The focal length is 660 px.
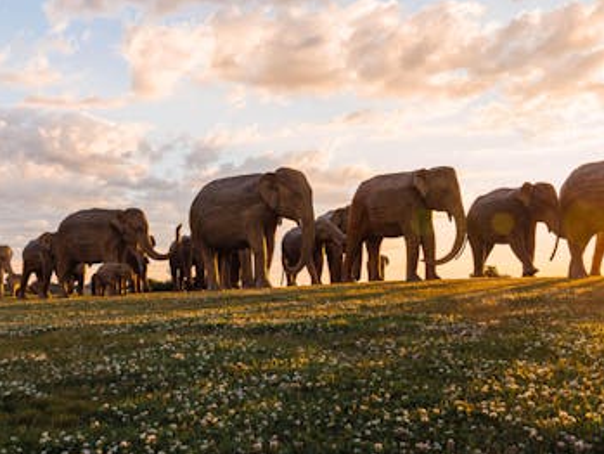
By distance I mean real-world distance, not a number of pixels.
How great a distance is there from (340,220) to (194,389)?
49.1m

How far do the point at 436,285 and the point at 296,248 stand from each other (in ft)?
109

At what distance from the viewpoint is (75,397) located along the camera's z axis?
10.8 metres

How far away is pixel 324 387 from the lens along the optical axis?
1053 centimetres

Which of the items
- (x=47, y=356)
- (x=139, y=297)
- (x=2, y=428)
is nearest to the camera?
(x=2, y=428)

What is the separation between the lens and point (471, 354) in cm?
1266

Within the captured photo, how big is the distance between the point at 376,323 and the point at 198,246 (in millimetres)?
26995

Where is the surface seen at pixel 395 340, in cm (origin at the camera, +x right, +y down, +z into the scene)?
(203, 246, 1452)

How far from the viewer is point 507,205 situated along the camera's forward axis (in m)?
46.5

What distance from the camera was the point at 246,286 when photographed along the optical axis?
42.8 m

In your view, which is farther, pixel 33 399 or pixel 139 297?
pixel 139 297

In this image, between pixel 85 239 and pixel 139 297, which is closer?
pixel 139 297

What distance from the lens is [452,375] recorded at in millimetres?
10978

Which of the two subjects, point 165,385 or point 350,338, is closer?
point 165,385

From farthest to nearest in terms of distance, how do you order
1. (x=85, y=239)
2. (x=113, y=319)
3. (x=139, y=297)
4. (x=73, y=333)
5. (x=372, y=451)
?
(x=85, y=239)
(x=139, y=297)
(x=113, y=319)
(x=73, y=333)
(x=372, y=451)

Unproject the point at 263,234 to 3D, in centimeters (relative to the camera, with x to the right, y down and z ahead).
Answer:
(-230, 47, 3998)

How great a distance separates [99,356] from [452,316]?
30.7ft

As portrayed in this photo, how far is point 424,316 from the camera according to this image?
1791cm

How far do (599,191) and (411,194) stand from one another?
1125 centimetres

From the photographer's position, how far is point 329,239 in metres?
57.8

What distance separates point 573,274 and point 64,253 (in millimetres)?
36770

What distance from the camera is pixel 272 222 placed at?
132ft

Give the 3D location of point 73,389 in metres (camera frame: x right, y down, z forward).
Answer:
(-3.89, 2.75, 11.33)
